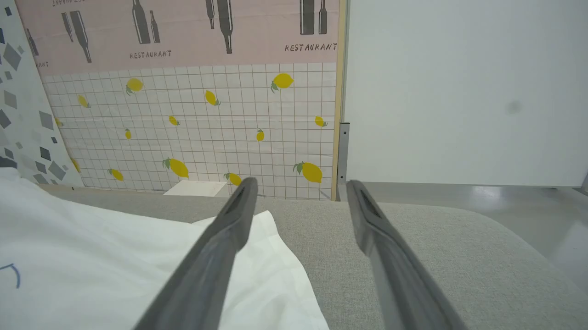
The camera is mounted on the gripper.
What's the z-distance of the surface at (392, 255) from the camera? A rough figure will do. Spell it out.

Sixty-nine millimetres

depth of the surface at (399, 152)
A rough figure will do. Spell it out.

One thousand eighty-nine millimetres

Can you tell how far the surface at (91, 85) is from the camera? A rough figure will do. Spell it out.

Nine hundred fifty millimetres

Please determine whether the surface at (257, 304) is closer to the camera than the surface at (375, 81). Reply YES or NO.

YES

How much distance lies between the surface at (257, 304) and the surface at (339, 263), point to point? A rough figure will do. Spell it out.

One hundred fifteen millimetres

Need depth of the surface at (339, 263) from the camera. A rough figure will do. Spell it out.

Two hundred ninety-three millimetres

